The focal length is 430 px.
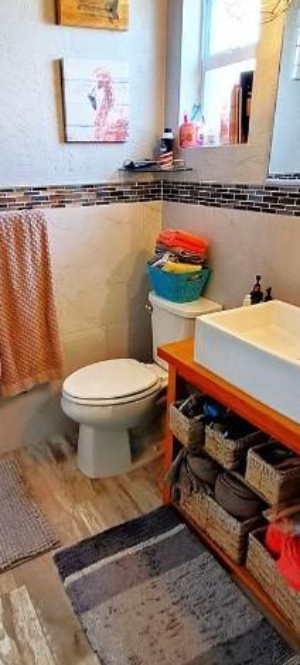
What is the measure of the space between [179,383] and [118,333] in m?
0.70

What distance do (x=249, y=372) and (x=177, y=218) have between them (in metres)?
1.08

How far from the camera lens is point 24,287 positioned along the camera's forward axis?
5.79 ft

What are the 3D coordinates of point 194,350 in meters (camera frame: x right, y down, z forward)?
(0.14, 0.06, 1.39)

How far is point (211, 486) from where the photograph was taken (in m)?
1.46

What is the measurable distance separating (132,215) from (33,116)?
0.59 meters

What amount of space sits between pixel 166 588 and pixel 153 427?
2.91 feet

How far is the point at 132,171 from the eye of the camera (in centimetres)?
197

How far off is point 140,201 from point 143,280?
374 mm

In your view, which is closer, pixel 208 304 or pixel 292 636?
pixel 292 636

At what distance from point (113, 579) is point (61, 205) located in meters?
1.46

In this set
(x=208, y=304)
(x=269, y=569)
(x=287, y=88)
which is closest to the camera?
(x=269, y=569)

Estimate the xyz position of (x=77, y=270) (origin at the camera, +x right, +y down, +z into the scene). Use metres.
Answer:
(-0.33, -0.28, 1.95)

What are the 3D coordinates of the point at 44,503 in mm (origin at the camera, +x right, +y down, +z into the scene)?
(-443, 721, 1751)

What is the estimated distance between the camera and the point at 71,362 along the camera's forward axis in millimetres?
2086

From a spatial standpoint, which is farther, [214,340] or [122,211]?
[122,211]

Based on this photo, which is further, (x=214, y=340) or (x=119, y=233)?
(x=119, y=233)

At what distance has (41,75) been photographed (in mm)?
1658

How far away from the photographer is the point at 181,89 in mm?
1878

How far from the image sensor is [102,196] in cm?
193

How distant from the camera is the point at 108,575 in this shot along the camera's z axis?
1.43 m

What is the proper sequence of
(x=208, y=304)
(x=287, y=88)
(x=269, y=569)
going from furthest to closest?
(x=208, y=304)
(x=287, y=88)
(x=269, y=569)

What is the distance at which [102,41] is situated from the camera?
69.0 inches
